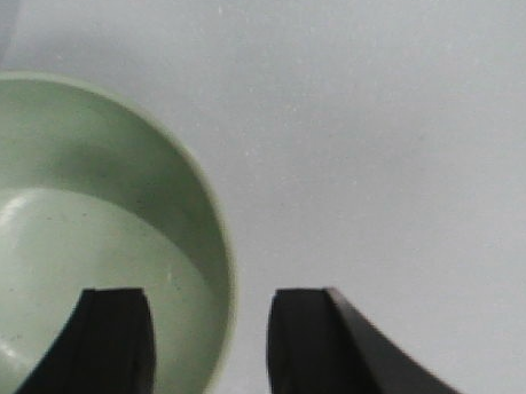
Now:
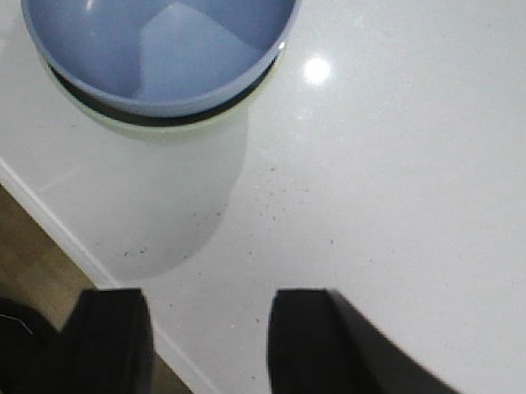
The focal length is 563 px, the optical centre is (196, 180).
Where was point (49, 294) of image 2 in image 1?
hidden
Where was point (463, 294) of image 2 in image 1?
out of view
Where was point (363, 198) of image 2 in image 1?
out of view
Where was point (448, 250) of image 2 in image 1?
out of view
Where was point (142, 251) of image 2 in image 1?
out of view
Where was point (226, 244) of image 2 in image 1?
out of view
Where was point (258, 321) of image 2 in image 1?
out of view
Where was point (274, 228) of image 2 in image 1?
out of view
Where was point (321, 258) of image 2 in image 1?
out of view
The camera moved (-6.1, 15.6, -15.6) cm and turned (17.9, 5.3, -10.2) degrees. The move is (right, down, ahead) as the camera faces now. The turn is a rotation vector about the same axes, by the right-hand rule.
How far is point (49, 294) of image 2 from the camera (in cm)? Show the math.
Same point in image 1: hidden, so can't triangulate
Depth by eye ≈ 98.2 cm
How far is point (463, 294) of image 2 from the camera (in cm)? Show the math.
Same point in image 1: out of view, so can't triangulate
Depth by eye ≈ 31.4 cm
